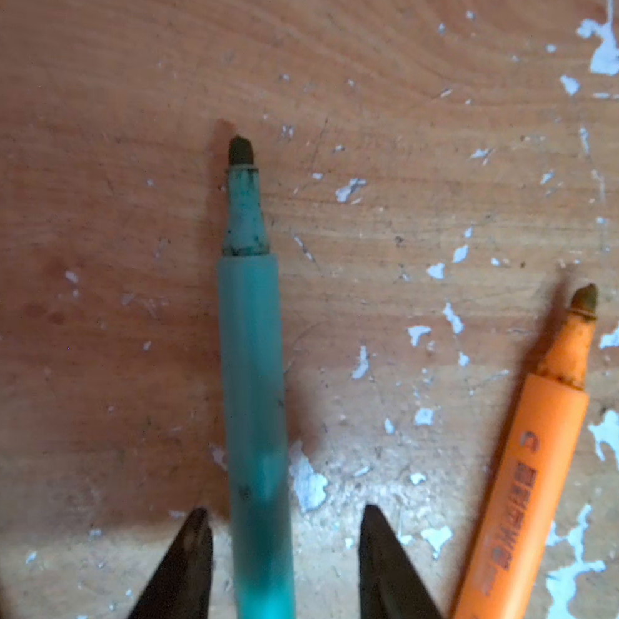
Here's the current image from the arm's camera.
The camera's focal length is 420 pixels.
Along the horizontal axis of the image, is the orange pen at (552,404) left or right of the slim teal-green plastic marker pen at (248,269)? Right
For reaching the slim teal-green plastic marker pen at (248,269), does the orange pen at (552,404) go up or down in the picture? Up
